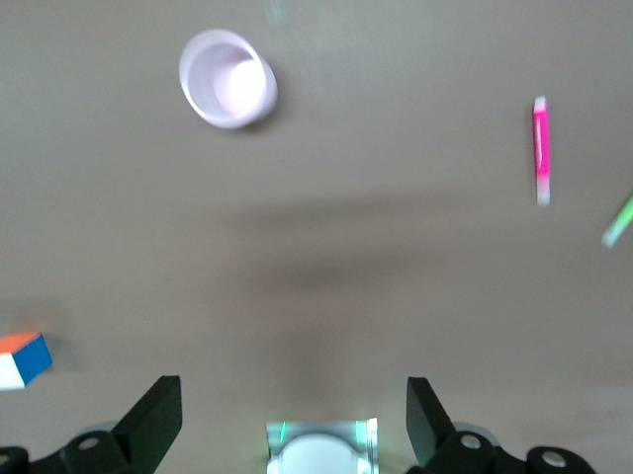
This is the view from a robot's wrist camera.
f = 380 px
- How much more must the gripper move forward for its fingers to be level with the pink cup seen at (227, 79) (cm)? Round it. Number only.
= 34
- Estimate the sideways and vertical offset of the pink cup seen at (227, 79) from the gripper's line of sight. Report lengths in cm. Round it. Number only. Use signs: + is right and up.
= -11, +24
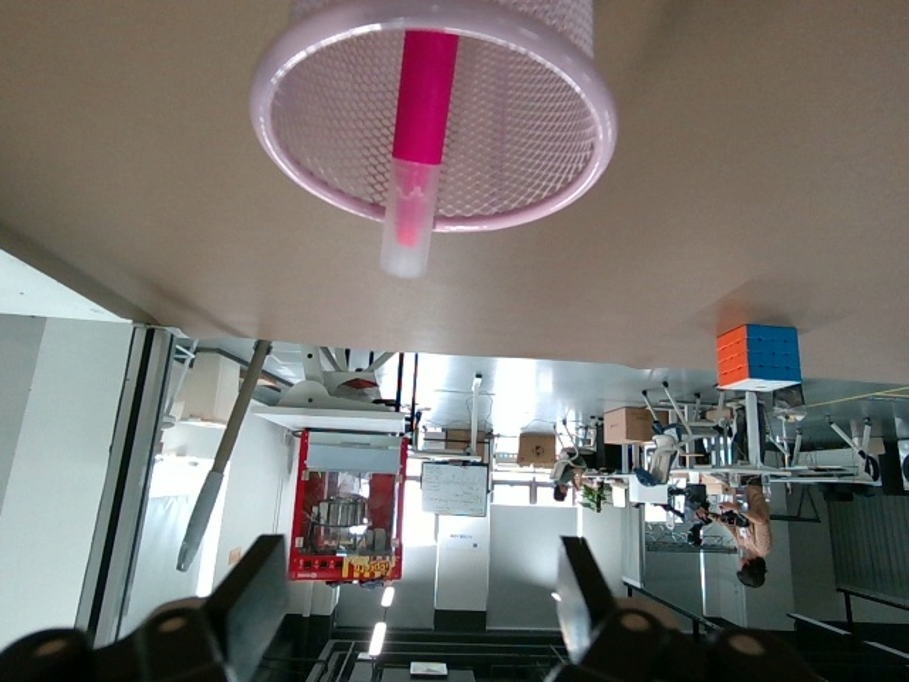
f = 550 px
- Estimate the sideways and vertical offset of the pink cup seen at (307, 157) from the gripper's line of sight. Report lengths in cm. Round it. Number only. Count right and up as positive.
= -3, +11
